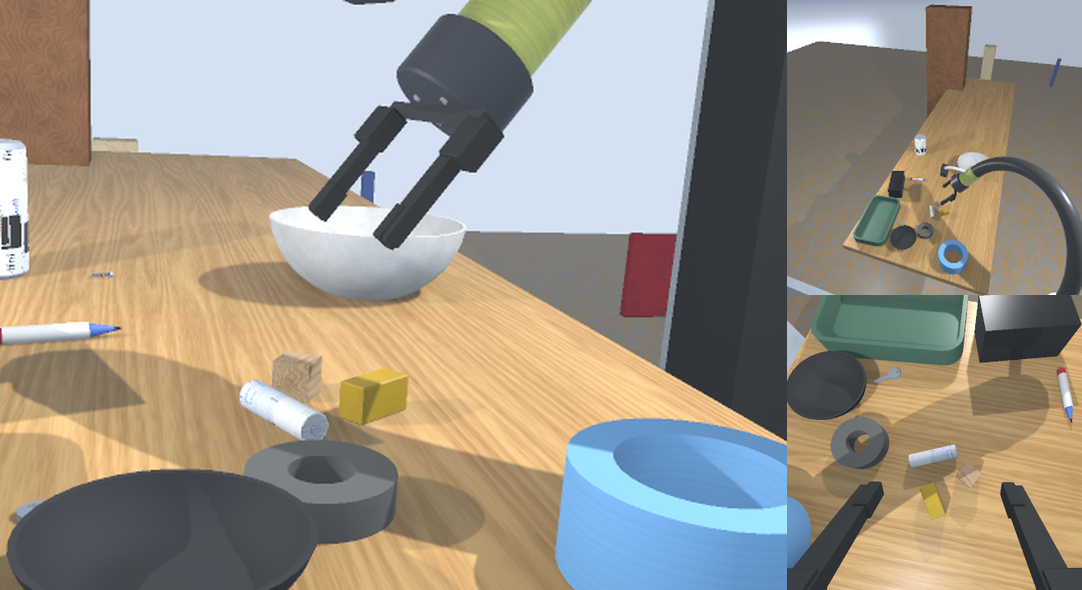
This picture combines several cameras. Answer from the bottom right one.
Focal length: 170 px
Q1. What distance separates the bowl located at (825, 385) from the camera, in inches? A rough figure will do. Return JSON.
A1. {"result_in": 12}

Q2. Kindly provide the distance between the battery located at (932, 455) and the marker located at (1066, 392). [inches] A rough figure will do. Return JSON.
A2. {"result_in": 9}

Q3. Of the box located at (1025, 324) and the key located at (890, 375), which one is farther from the camera? Return JSON.
A3. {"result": "key"}

Q4. At what distance from the camera does the cube located at (968, 475) appear, in inches? A rough figure will do. Return JSON.
A4. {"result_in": 8}

Q5. What's the range from the camera to the spot at (1036, 454), in inches? A rough figure will do. Return JSON.
A5. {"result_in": 9}

Q6. Estimate depth: the block located at (932, 501). [inches] A rough figure will do. Return JSON.
A6. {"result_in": 8}

Q7. what depth is the battery located at (932, 455) at
[inches] A rough figure will do. Return JSON.
A7. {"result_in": 9}

Q8. What depth does the camera see the spot at (910, 366) at, in inches? A rough figure will do. Return JSON.
A8. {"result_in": 12}

